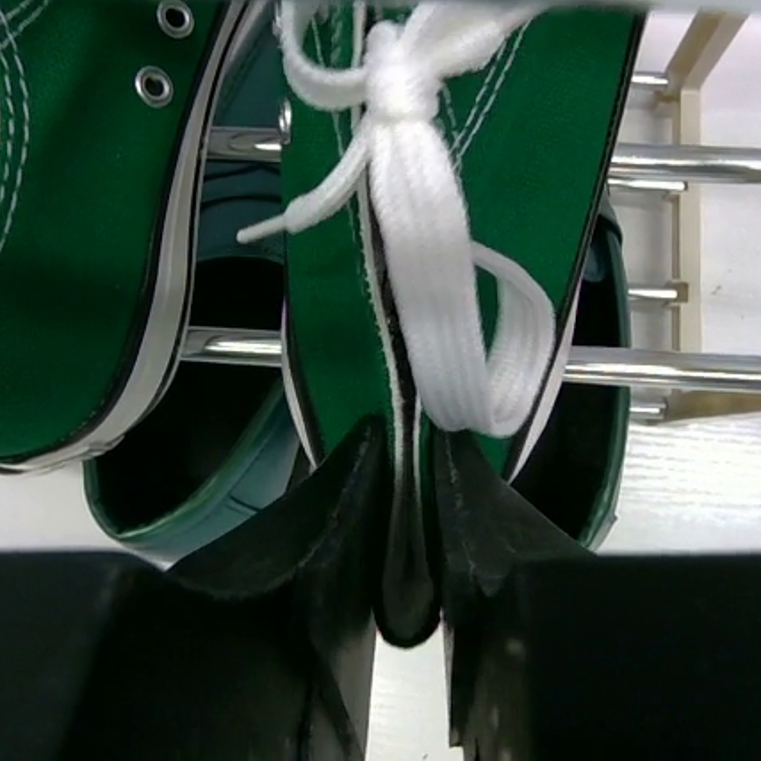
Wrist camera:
> If the hand sits mid-frame, which side of it, left or right, has less room to spare because of the green sneaker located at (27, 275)?
left
> Would turning the camera to the left make the green sneaker drift toward the edge of the frame?
no
